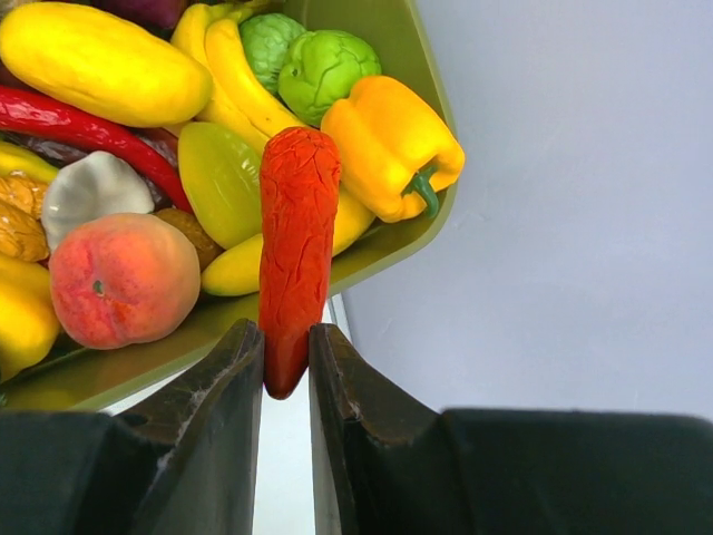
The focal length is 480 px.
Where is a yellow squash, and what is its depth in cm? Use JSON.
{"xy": [93, 61], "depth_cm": 27.2}
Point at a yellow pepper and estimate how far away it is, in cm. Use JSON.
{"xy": [389, 139], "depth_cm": 27.2}
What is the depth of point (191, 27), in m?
0.337
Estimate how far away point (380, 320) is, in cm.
48.9
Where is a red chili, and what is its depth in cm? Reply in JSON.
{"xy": [65, 117], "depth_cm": 29.0}
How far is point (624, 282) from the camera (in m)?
0.316
